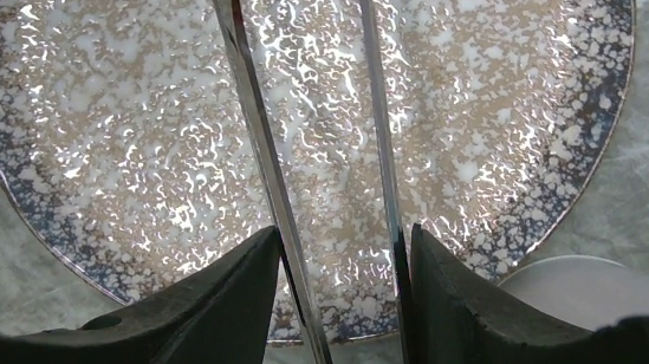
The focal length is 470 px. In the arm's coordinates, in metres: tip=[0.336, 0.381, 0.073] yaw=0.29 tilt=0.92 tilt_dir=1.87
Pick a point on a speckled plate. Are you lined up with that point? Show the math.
Speckled plate: at (106, 109)
Spot straight below the gripper: (348, 228)
Offset right in the image ≈ -0.104 m
Offset up in the image ≈ 0.052 m
Image right, in the arm's axes = (cos(yaw), sin(yaw)) = (cos(0.29), sin(0.29)) = (0.958, 0.286)
Image up, in the arm's axes = (-sin(yaw), cos(yaw)) = (-0.286, 0.958)
Move = offset right × image right + offset up × image up = -0.104 × (0.958, 0.286) + 0.052 × (-0.286, 0.958) = (-0.115, 0.020) m
New position = tip + move = (0.336, 0.381) + (-0.115, 0.020) = (0.221, 0.401) m
Length of the move = √((-0.115)² + 0.020²) = 0.117 m
Lined up (within 0.02 m)? 0.117 ≥ 0.02, so no
